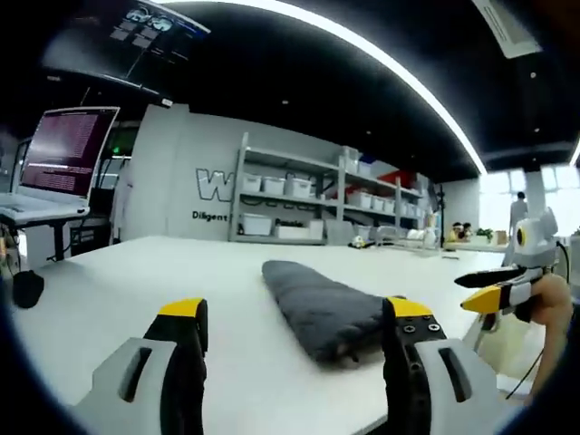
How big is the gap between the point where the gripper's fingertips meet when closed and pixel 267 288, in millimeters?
292

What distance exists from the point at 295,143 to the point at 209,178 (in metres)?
1.639

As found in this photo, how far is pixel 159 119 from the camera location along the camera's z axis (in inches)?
82.21

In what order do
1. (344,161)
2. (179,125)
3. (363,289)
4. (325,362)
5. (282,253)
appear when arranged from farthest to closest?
(344,161) > (179,125) > (282,253) > (363,289) > (325,362)

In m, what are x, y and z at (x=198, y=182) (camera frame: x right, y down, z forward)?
(-1.423, -0.515, 2.597)

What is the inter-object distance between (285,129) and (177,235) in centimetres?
254.9

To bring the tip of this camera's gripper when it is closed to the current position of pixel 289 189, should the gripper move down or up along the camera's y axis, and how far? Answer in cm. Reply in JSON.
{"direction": "up", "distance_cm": 42.6}

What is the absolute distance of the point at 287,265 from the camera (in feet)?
1.534

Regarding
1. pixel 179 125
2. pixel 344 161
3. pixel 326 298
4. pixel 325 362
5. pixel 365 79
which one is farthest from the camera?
pixel 344 161

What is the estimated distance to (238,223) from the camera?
265.6 cm

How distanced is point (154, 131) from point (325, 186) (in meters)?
3.086

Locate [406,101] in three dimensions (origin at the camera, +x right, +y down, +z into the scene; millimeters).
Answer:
(1763, -1803, 2225)

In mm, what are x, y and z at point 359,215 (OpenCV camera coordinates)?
(1328, -37, 3750)

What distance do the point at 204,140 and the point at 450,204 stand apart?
6550 millimetres

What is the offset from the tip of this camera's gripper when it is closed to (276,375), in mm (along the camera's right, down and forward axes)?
(-13, 95, 7)

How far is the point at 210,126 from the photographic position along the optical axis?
2661 millimetres

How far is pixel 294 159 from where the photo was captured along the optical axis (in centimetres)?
269.0

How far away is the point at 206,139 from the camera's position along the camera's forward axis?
263.7 cm

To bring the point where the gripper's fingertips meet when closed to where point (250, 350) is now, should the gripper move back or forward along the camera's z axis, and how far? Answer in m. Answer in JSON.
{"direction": "forward", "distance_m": 0.044}

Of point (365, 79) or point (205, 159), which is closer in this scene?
point (365, 79)

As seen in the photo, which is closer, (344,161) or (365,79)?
(365,79)

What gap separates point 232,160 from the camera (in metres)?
2.826

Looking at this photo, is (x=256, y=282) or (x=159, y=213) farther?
(x=159, y=213)

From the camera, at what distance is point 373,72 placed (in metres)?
1.812

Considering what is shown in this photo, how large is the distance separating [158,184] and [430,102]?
375.0cm

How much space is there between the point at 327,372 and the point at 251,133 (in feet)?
10.863

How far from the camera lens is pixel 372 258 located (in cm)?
88.3
